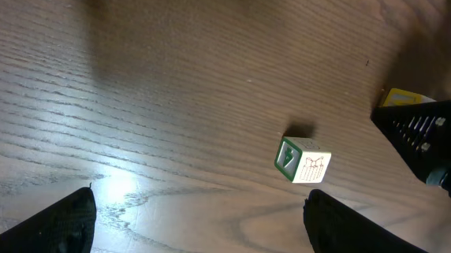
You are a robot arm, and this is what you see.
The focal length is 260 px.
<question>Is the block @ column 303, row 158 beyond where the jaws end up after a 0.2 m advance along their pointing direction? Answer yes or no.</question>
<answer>no</answer>
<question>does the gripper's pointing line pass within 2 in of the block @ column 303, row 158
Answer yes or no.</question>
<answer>no</answer>
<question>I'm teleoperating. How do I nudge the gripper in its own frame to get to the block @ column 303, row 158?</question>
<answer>right 0.082 m; down 0.050 m; forward 0.095 m</answer>
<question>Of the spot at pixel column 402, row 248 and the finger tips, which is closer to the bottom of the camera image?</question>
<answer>the spot at pixel column 402, row 248</answer>
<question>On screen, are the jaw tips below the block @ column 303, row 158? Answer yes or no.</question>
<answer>yes</answer>
